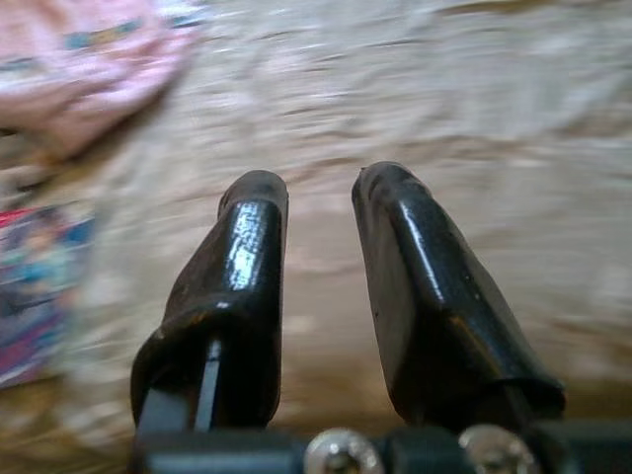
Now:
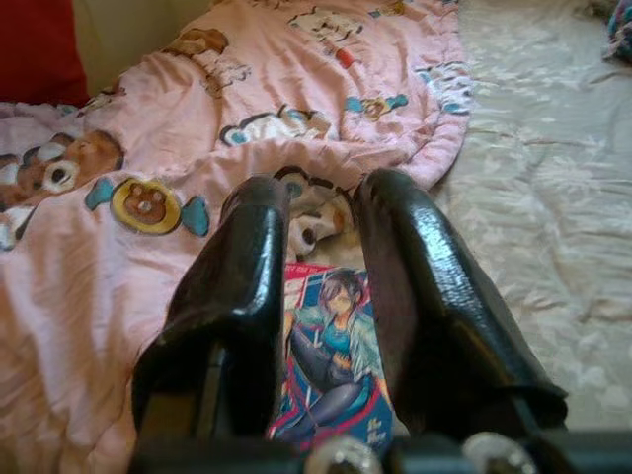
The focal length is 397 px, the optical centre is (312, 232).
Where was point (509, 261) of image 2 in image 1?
[210, 157]
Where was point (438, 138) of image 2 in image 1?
[159, 56]
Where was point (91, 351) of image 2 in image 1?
out of view
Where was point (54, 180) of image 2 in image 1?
out of view
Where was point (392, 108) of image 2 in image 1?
[120, 35]
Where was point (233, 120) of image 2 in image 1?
out of view
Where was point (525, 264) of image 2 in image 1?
[224, 156]
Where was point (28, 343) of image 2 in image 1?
out of view
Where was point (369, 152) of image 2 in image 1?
[50, 89]
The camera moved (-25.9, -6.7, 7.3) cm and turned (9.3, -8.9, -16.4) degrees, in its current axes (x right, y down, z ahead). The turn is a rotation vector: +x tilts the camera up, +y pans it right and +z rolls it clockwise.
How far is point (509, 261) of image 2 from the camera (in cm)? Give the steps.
Same point in image 1: (210, 157)
Lens distortion: small
Without the rotation = (210, 157) rotated by (-9.3, 8.9, 16.4) degrees = (290, 207)
Parallax in x = 290 - 509 = -219 px
Pixels from centre = 290 - 312 = -22 px
Depth = (focal length * move right - pixels from centre * move ahead) / parallax = (397 * (-25.9) - (-22) * 7.3) / (-219) = (-10282.3 - (-160.6)) / (-219) = -10121.7 / (-219) = 46.2 cm
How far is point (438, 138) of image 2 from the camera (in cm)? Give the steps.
Same point in image 1: (159, 56)
Lens distortion: small
Without the rotation = (159, 56) rotated by (-9.3, 8.9, 16.4) degrees = (274, 109)
Parallax in x = 274 - 438 = -164 px
Pixels from centre = 274 - 312 = -38 px
Depth = (focal length * move right - pixels from centre * move ahead) / parallax = (397 * (-25.9) - (-38) * 7.3) / (-164) = (-10282.3 - (-277.4)) / (-164) = -10004.9 / (-164) = 61.0 cm
